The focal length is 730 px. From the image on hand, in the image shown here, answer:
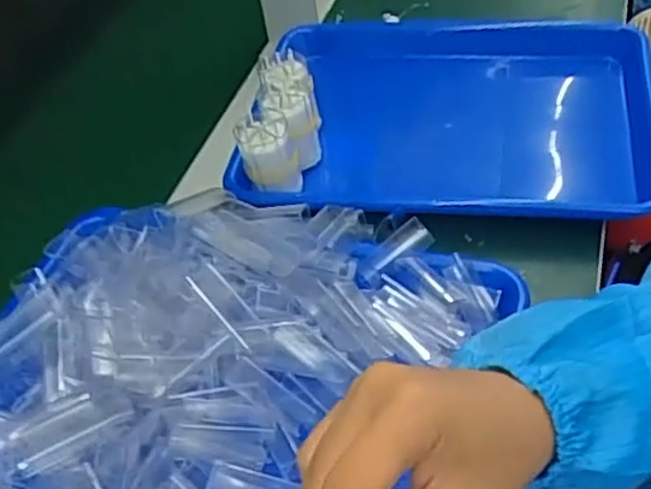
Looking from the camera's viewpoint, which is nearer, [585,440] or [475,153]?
[585,440]

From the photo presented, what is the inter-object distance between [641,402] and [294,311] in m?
0.230

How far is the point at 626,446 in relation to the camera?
285 mm

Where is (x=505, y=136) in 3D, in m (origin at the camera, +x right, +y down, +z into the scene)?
(0.176, -0.104, 0.712)

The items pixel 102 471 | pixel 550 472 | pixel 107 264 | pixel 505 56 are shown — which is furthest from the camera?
pixel 505 56

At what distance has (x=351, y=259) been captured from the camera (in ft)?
1.621

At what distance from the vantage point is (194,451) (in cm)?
40.6

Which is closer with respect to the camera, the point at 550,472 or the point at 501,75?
the point at 550,472

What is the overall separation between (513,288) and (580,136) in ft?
0.932

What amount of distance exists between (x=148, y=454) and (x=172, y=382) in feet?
0.145

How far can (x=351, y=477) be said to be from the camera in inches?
9.14

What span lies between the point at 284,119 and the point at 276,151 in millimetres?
28

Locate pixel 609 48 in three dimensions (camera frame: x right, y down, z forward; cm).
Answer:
(25.4, -17.5, 65.3)

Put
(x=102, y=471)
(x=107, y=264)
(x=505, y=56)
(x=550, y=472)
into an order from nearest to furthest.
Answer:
(x=550, y=472) < (x=102, y=471) < (x=107, y=264) < (x=505, y=56)

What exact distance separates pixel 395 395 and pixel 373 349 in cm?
19.2

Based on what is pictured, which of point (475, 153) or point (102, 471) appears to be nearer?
point (102, 471)

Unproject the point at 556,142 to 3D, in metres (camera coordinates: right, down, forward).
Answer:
(0.218, -0.096, 0.686)

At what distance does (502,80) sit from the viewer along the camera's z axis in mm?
698

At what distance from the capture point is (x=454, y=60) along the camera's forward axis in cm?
69.4

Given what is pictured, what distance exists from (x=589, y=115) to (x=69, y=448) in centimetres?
52.6

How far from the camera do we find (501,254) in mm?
529

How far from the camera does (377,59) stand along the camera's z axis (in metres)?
0.701

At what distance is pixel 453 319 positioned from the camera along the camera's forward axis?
1.524 feet
